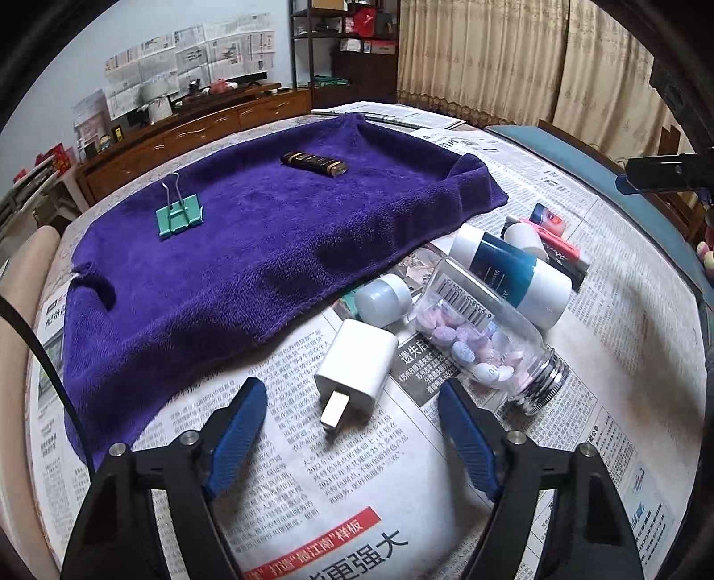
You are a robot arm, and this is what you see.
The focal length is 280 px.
So how far away from us is the spot at pixel (350, 362) in this picture? Answer: approximately 0.10 m
Which is the more faraway one, the spot at pixel (323, 458) or the spot at pixel (182, 211)? Answer: the spot at pixel (182, 211)
From where the camera is, is the spot at pixel (363, 326) the more distant one compared to the spot at pixel (125, 258)? Return a boolean. Answer: false
I'd like the distance from the camera to the spot at pixel (267, 250). Answer: approximately 0.17 m
Judging from the image, how far is the spot at pixel (363, 326) from the spot at pixel (323, 458)? Answer: approximately 0.06 m
Work out how far the spot at pixel (452, 495) is from the camera's viewpoint. Answer: approximately 0.09 m
From the spot at pixel (182, 211), how far is the spot at pixel (267, 250)? Answer: approximately 0.10 m
